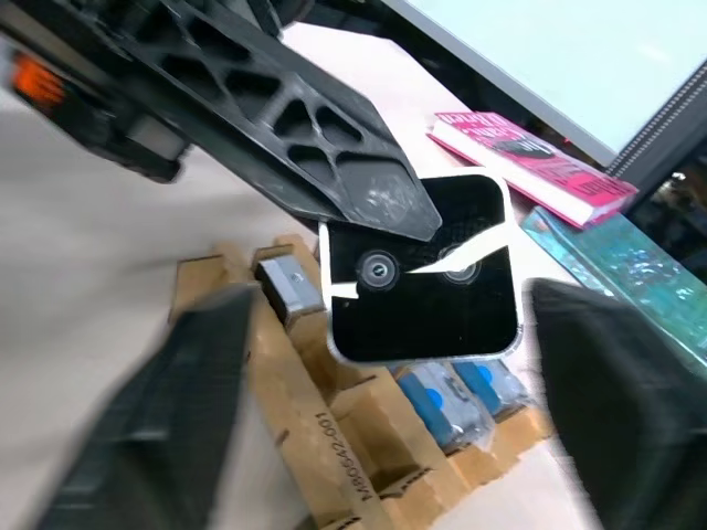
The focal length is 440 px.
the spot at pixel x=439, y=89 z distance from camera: 29.1 inches.
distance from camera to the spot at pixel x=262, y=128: 3.5 inches.
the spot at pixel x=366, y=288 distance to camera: 4.1 inches.
